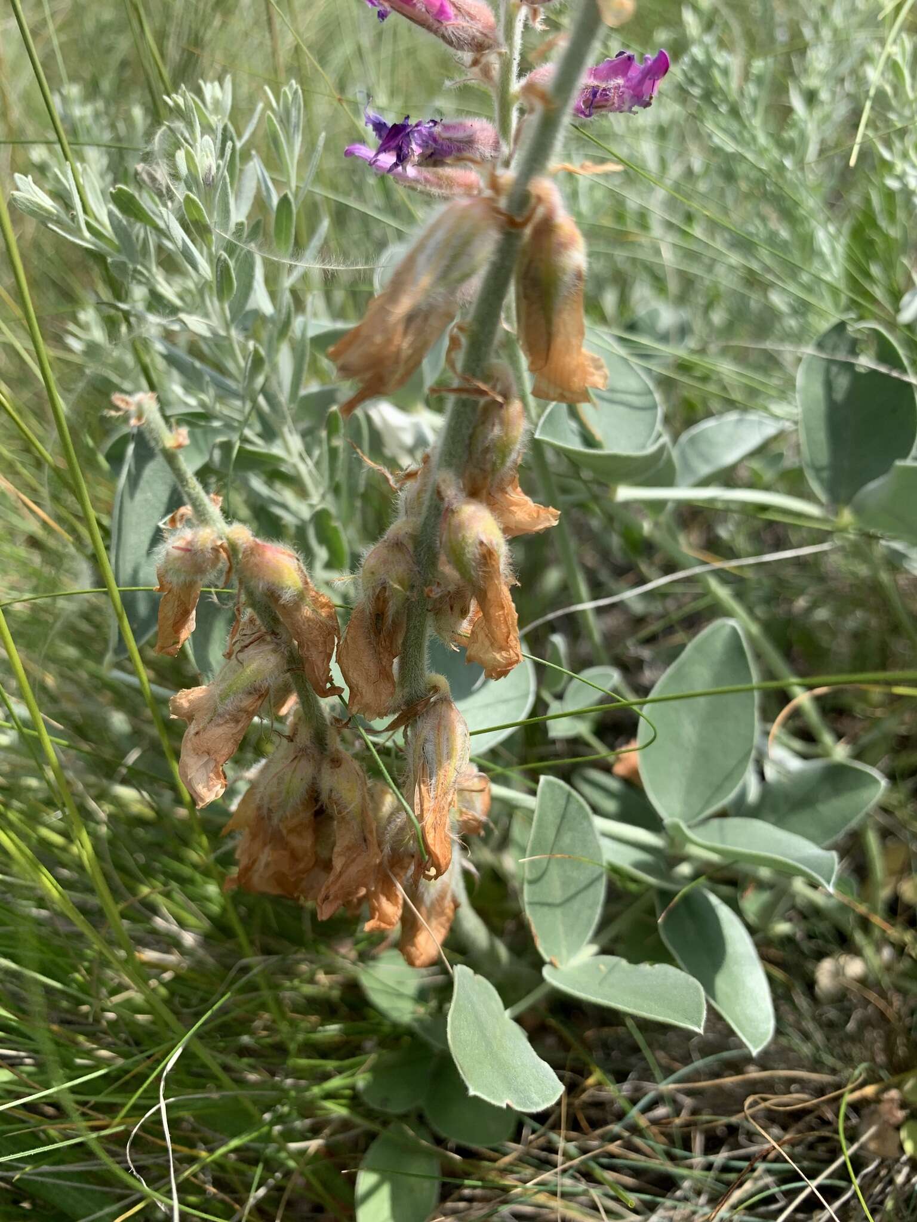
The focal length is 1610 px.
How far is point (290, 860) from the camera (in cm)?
19.7
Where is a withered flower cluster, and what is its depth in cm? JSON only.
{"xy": [311, 759], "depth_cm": 19.2}
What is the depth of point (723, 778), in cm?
24.0
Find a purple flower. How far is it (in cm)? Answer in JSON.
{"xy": [427, 142], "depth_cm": 19.2}
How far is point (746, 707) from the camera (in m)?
0.240
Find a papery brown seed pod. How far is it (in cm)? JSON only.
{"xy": [555, 303], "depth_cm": 15.3}
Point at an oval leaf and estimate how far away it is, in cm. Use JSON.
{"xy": [701, 727], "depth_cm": 24.4}
